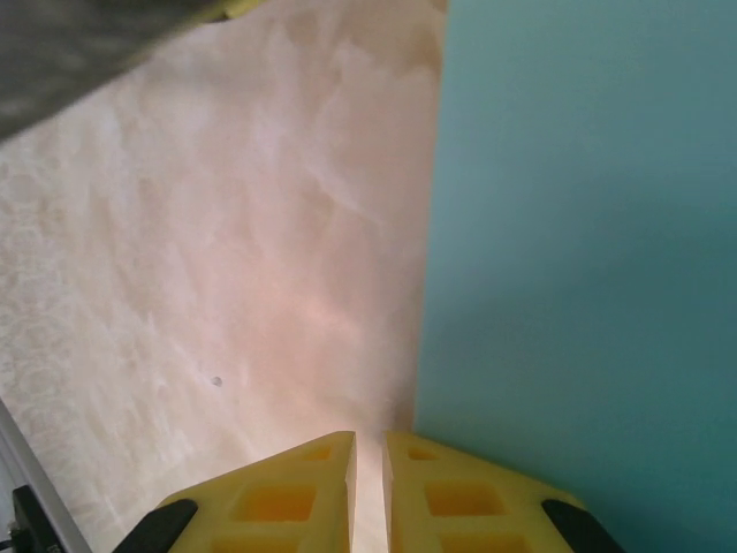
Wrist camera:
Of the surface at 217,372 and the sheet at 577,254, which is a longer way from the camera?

The surface at 217,372.

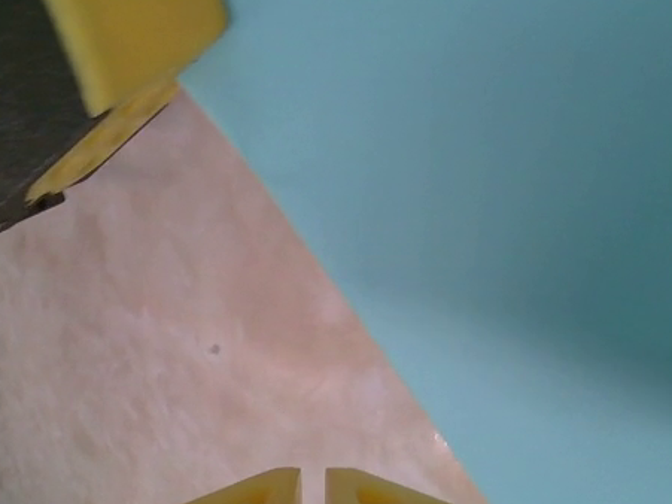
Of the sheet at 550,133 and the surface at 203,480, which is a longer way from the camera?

The surface at 203,480.

